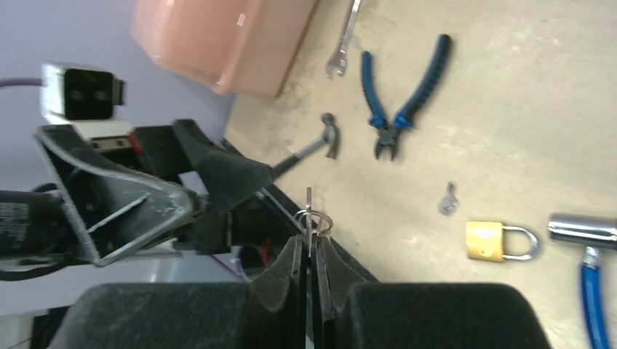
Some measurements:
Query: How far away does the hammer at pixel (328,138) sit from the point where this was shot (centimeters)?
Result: 45.1 cm
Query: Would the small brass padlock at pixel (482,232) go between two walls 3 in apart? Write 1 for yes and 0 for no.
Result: 1
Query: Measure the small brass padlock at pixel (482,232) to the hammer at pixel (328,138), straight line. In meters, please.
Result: 0.235 m
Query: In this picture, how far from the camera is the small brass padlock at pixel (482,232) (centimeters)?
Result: 29.5 cm
